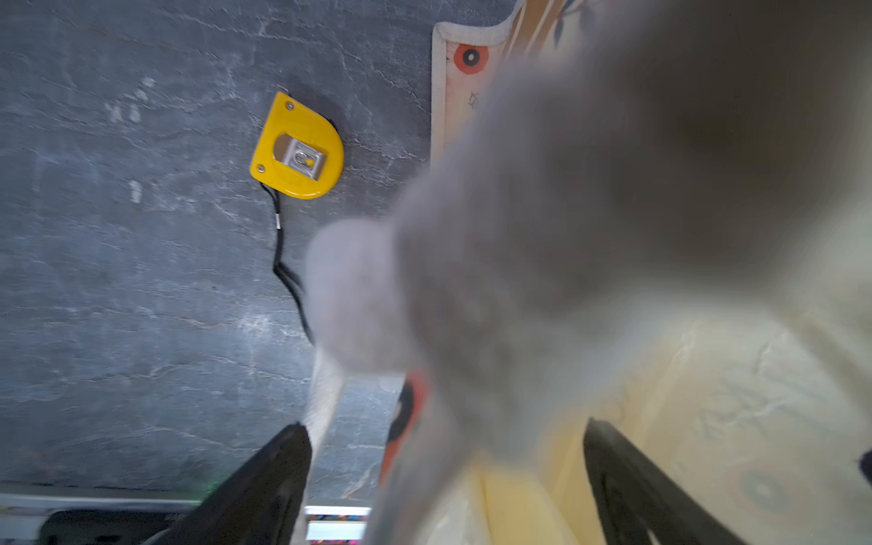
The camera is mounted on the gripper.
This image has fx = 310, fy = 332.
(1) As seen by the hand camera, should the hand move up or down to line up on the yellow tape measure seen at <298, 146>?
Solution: Needs to go up.
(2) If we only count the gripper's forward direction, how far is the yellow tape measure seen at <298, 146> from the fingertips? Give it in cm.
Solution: 16.2cm along the approach axis.
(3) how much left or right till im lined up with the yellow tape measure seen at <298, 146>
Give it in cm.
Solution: 9.4cm left to line up with the yellow tape measure seen at <298, 146>.
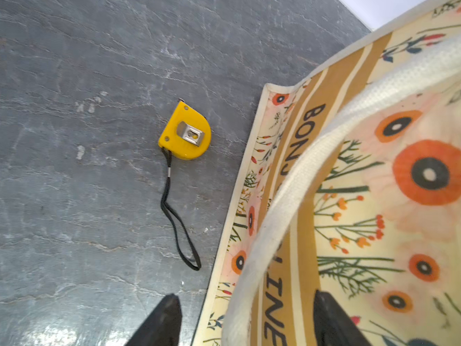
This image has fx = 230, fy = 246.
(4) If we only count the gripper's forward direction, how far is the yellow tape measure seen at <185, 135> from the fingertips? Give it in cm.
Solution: 20.9cm along the approach axis.
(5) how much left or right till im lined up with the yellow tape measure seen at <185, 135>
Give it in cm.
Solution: 6.5cm left to line up with the yellow tape measure seen at <185, 135>.
